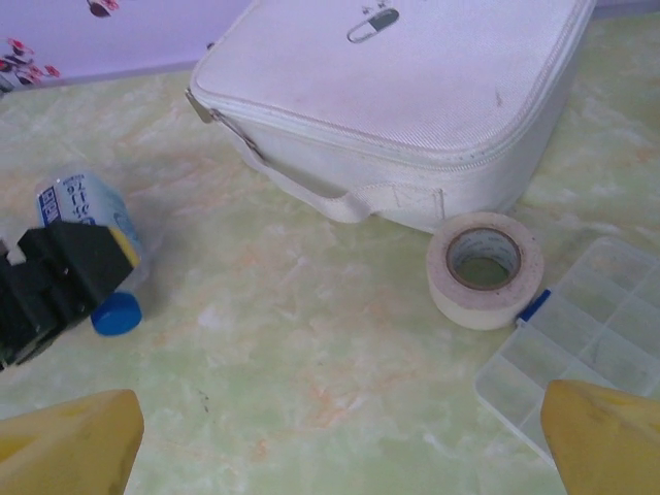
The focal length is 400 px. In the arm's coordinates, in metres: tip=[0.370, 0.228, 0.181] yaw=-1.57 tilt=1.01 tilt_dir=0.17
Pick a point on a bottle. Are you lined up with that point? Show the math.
Bottle: at (72, 195)
Where the gripper would land if lowered vertically: (418, 457)
Offset right in the picture ≈ -0.222 m
Offset up in the picture ≈ 0.175 m
Picture right, in the arm's axes = (cos(yaw), sin(yaw)) = (cos(-1.57), sin(-1.57)) = (0.001, -1.000)
Picture up, in the arm's axes = (-sin(yaw), cos(yaw)) = (1.000, 0.001)
Move = offset right × picture right + offset up × picture up = -0.222 × (0.001, -1.000) + 0.175 × (1.000, 0.001) = (0.175, 0.222) m
Target = tip + move = (0.370, 0.228) + (0.175, 0.222) = (0.545, 0.450) m
Distance to move = √(0.175² + 0.222²) = 0.283 m
Lined up (within 0.02 m)? 0.283 ≥ 0.02, so no
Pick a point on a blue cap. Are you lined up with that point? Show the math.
Blue cap: at (118, 315)
Where the gripper would land if lowered vertically: (418, 457)
Offset right in the picture ≈ -0.181 m
Offset up in the picture ≈ 0.088 m
Picture right, in the arm's axes = (cos(yaw), sin(yaw)) = (cos(-1.57), sin(-1.57)) = (0.001, -1.000)
Picture up, in the arm's axes = (-sin(yaw), cos(yaw)) = (1.000, 0.001)
Move = offset right × picture right + offset up × picture up = -0.181 × (0.001, -1.000) + 0.088 × (1.000, 0.001) = (0.088, 0.181) m
Target = tip + move = (0.370, 0.228) + (0.088, 0.181) = (0.458, 0.409) m
Distance to move = √(0.088² + 0.181²) = 0.201 m
Lined up (within 0.02 m)? 0.201 ≥ 0.02, so no
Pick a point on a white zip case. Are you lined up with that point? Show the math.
White zip case: at (408, 112)
Where the gripper would land if lowered vertically: (418, 457)
Offset right in the picture ≈ 0.027 m (as if seen from straight overhead; perspective puts the point's pixel left of the landing spot)
Offset up in the picture ≈ 0.169 m
Picture right, in the arm's axes = (cos(yaw), sin(yaw)) = (cos(-1.57), sin(-1.57)) = (0.001, -1.000)
Picture up, in the arm's axes = (-sin(yaw), cos(yaw)) = (1.000, 0.001)
Move = offset right × picture right + offset up × picture up = 0.027 × (0.001, -1.000) + 0.169 × (1.000, 0.001) = (0.169, -0.027) m
Target = tip + move = (0.370, 0.228) + (0.169, -0.027) = (0.539, 0.201) m
Distance to move = √(0.169² + (-0.027)²) = 0.171 m
Lined up (within 0.02 m)? 0.171 ≥ 0.02, so no
